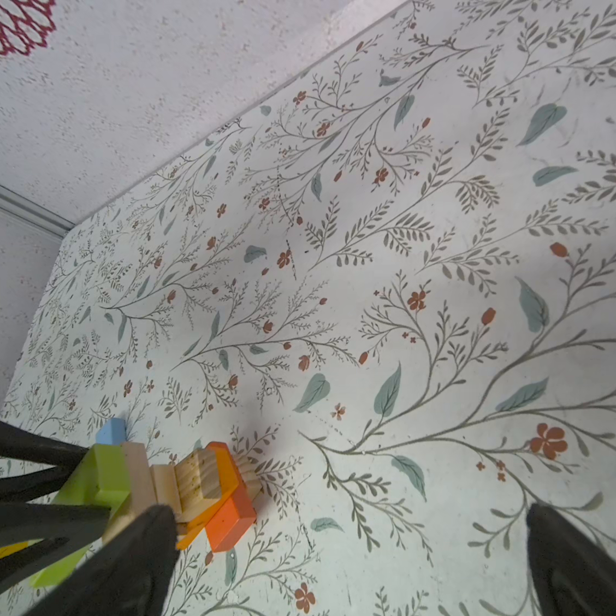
Should the camera swing right or left to bring the green block at <99, 481> toward the centre of the view? Answer: left
Poking the blue block at <113, 431> so it moves away from the image's vertical centre line: left or right side? Answer: right
Does the green block at <99, 481> lie within pixel columns width / 2 to width? Answer: no
Should a centred tool travel towards or away from the right side of the frame to grab the blue block at <113, 431>? Answer: away from
